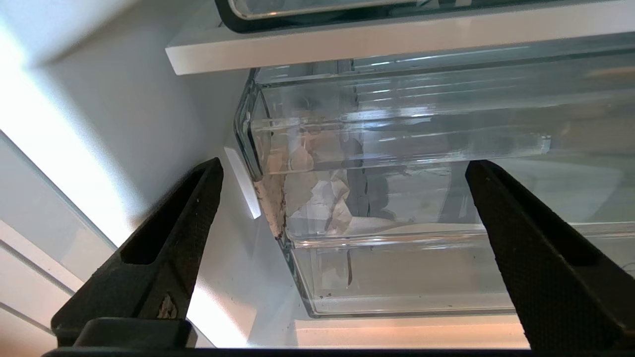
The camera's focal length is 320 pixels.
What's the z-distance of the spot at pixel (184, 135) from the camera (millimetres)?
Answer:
111
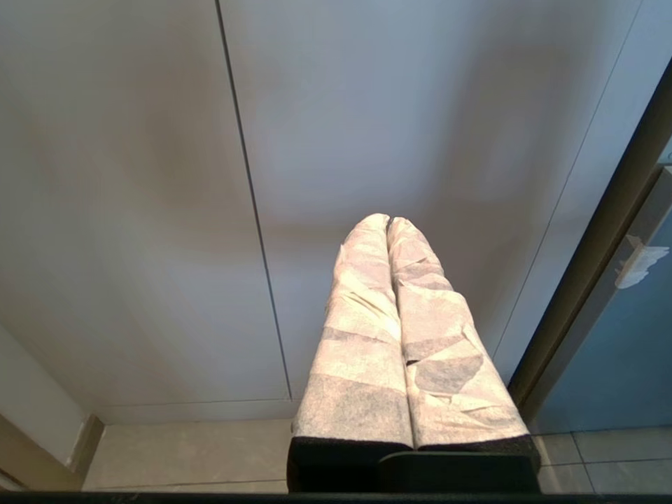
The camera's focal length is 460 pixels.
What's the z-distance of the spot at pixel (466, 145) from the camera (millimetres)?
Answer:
604
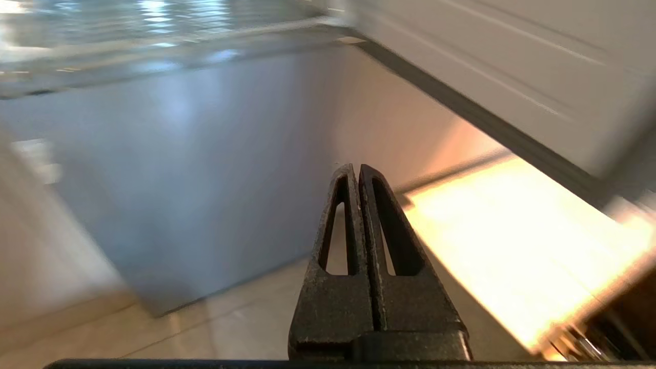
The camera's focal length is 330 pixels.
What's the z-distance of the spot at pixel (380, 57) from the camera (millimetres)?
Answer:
563
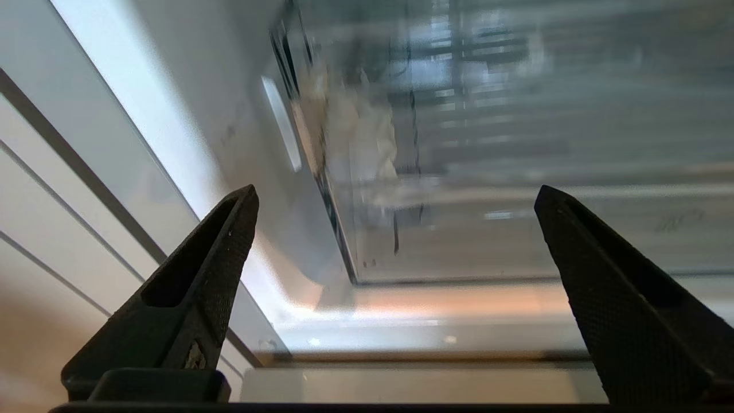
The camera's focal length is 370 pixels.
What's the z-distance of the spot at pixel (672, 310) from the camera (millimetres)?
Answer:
72
